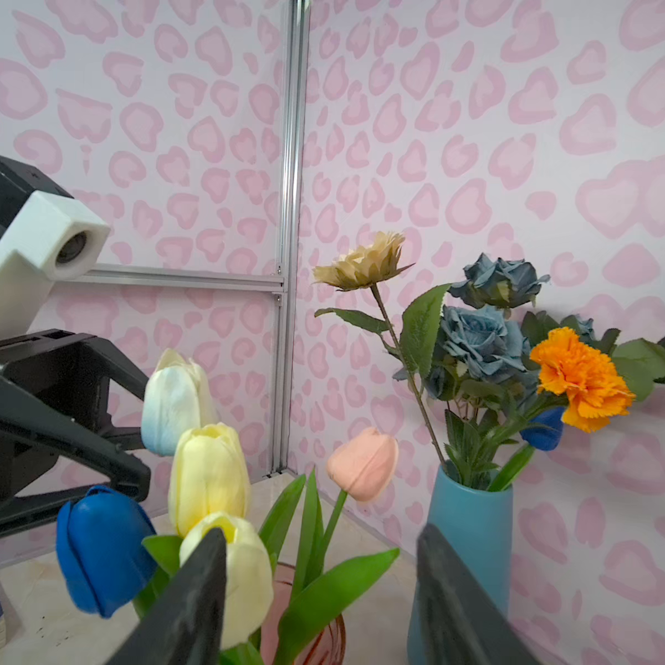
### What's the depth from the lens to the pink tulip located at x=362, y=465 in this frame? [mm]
About 218mm from the camera.

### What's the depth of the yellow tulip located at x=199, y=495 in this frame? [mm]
About 125mm from the camera.

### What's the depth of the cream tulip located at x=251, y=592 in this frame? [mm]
About 118mm from the camera.

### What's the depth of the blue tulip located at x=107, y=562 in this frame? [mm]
About 142mm from the camera.

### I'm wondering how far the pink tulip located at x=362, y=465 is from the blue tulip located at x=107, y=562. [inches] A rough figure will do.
Roughly 5in in a straight line.

